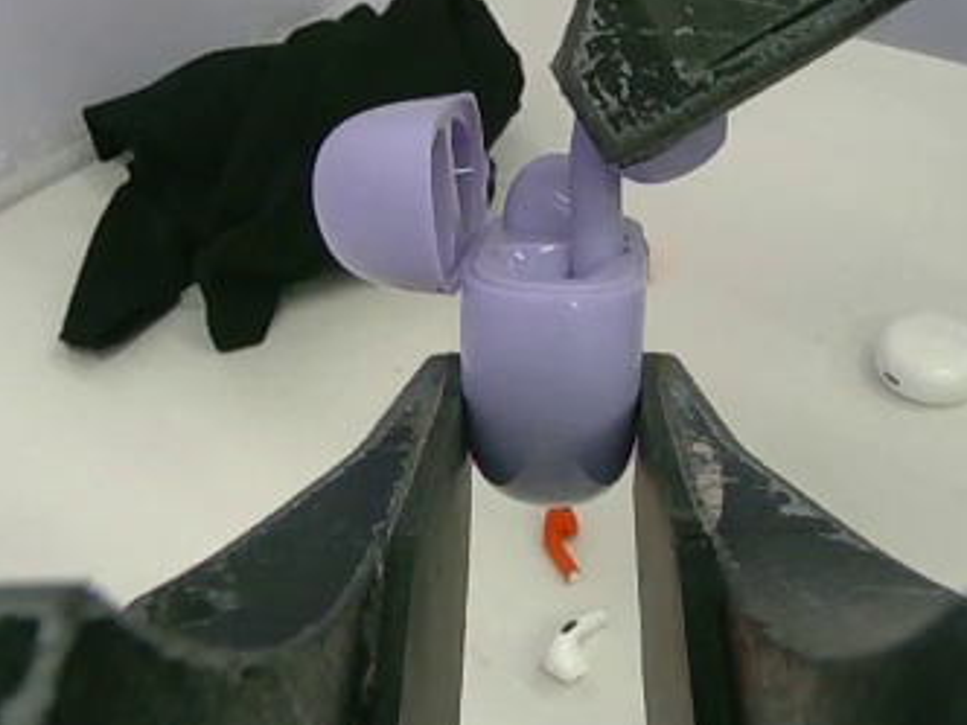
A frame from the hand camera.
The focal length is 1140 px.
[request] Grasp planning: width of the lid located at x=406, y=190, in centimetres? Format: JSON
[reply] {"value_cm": 2.0}
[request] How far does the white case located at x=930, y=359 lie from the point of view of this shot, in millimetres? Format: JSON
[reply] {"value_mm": 494}
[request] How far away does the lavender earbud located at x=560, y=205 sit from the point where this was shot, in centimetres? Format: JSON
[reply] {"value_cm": 12.6}
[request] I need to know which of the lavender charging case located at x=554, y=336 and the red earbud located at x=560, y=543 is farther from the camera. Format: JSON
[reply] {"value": "red earbud"}
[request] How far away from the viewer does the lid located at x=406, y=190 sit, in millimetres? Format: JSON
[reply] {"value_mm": 120}
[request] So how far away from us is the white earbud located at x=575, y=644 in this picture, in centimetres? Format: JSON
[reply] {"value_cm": 39.5}
